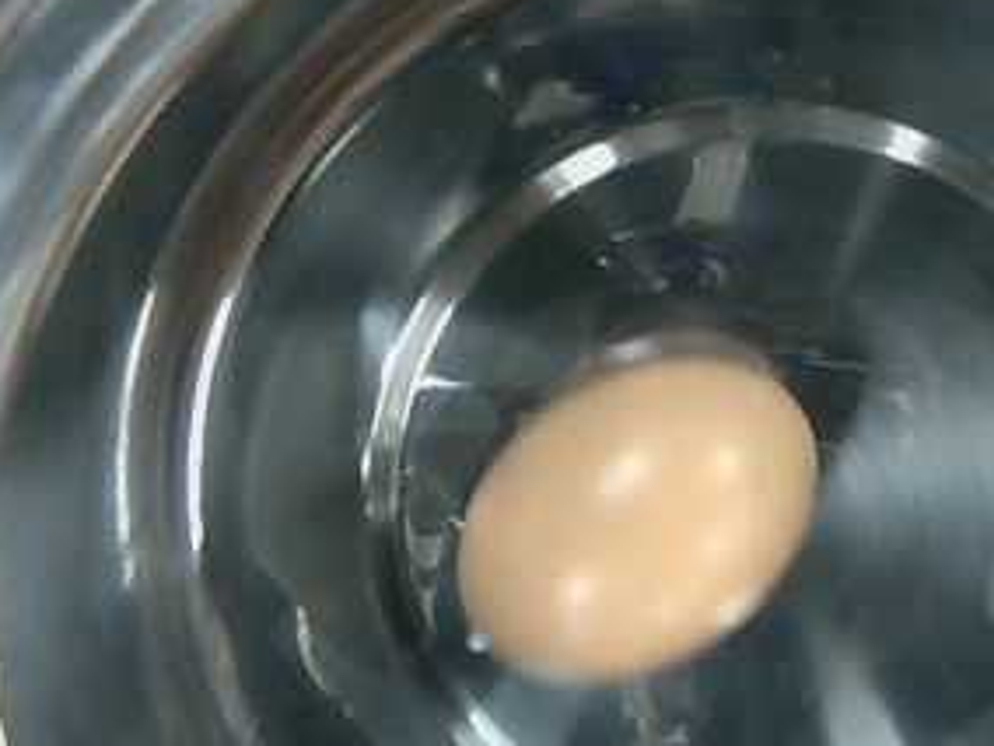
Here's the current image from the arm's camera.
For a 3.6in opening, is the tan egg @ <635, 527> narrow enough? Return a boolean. true
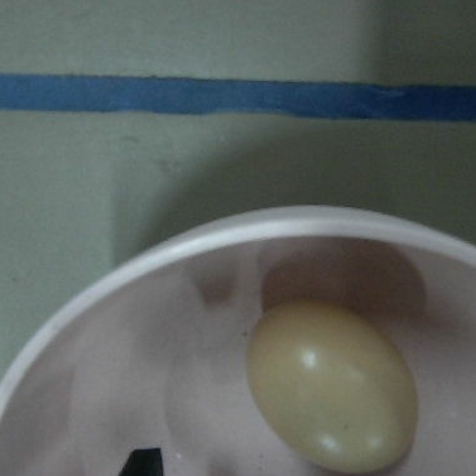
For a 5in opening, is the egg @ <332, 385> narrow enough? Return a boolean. true
